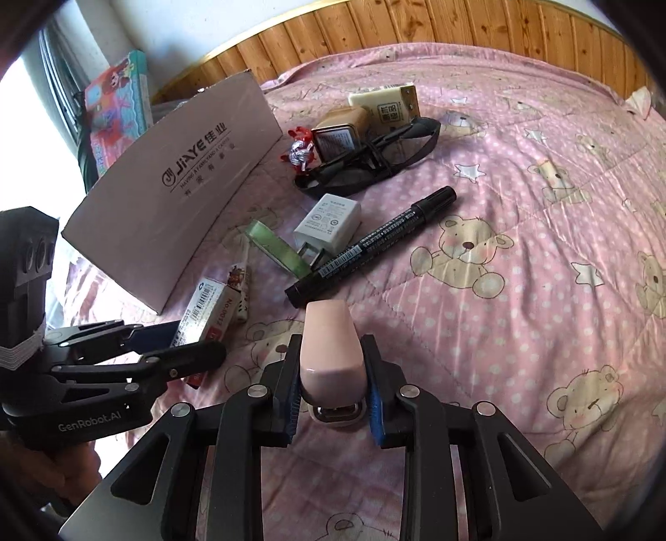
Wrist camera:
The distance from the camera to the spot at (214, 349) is 5.4 in.
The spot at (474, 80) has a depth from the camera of 12.1 in.
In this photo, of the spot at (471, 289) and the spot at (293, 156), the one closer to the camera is the spot at (471, 289).
